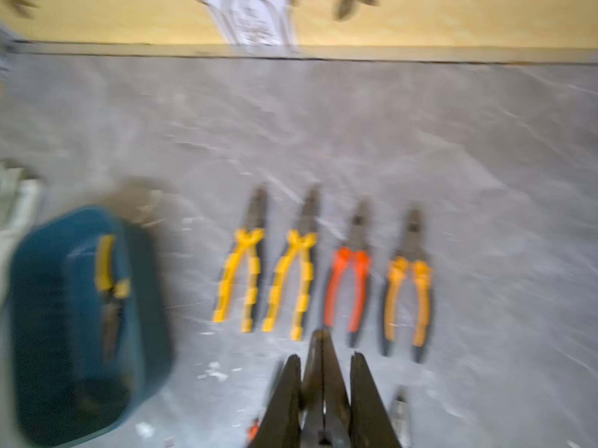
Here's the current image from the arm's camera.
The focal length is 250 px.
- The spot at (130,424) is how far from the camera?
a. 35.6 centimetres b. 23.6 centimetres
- a
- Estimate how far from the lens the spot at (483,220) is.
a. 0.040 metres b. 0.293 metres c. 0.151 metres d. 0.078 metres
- b
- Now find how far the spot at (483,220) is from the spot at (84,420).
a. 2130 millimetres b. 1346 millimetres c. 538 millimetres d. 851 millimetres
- c
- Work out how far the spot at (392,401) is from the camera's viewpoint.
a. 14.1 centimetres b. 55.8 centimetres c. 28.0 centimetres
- c
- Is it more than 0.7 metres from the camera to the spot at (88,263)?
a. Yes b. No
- b
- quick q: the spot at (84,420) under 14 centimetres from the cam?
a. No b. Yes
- a
